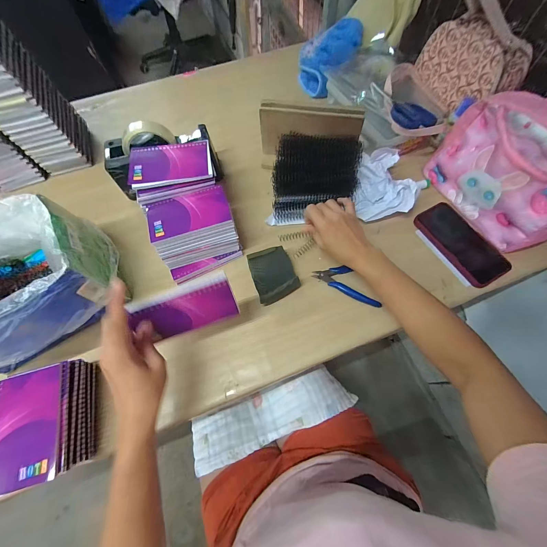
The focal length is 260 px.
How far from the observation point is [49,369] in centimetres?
37.1

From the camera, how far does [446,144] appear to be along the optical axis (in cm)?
51.9

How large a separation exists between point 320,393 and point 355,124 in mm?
530

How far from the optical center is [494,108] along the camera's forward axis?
1.313 feet

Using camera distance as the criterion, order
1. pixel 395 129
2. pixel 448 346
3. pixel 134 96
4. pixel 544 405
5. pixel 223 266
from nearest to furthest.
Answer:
1. pixel 448 346
2. pixel 223 266
3. pixel 395 129
4. pixel 544 405
5. pixel 134 96

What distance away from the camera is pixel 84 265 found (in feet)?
1.191

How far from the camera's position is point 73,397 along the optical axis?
13.76 inches

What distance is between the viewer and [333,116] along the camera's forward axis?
502 millimetres

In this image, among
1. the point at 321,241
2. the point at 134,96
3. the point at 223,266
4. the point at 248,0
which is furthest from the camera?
the point at 248,0

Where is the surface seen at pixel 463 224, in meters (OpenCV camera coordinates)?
(0.375, -0.097, 0.515)

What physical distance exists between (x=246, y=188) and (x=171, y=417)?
17.36 inches

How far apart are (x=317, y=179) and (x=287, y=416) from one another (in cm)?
49.4

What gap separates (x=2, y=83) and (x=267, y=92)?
56.3 cm

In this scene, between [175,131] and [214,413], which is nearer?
[214,413]

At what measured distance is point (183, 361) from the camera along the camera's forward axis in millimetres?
418

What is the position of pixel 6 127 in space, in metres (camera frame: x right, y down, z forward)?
(-0.489, -0.267, 0.477)

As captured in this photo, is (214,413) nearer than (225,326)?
No

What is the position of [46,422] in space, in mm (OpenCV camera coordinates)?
(-320, 209, 368)

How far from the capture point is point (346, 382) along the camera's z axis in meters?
1.268

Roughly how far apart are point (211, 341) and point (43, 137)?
52.6 cm

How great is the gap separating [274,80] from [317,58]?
129 mm

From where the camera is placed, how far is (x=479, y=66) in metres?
0.490

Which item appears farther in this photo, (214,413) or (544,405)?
(544,405)
